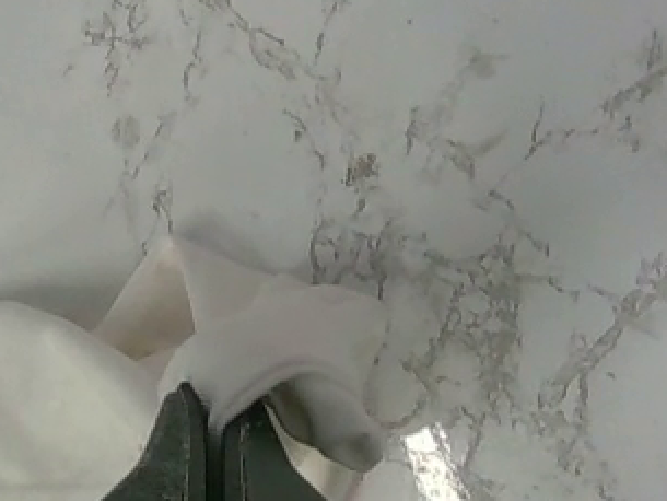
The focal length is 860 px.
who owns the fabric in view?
can't tell from the photo
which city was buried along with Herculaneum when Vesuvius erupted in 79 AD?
Pompeii was buried in that eruption too.
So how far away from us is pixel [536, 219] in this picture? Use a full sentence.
The distance between the lens and pixel [536, 219] is 0.269m.
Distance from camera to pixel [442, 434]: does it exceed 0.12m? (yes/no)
yes
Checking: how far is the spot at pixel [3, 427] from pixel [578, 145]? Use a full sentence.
In the real scene, the spot at pixel [3, 427] and pixel [578, 145] are separated by 0.225m, point to point.
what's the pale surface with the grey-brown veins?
It's a marble-look surface, like a countertop or tabletop.
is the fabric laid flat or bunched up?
bunched up
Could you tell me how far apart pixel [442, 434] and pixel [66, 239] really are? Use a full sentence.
The Euclidean distance from pixel [442, 434] to pixel [66, 239] measures 0.166m.
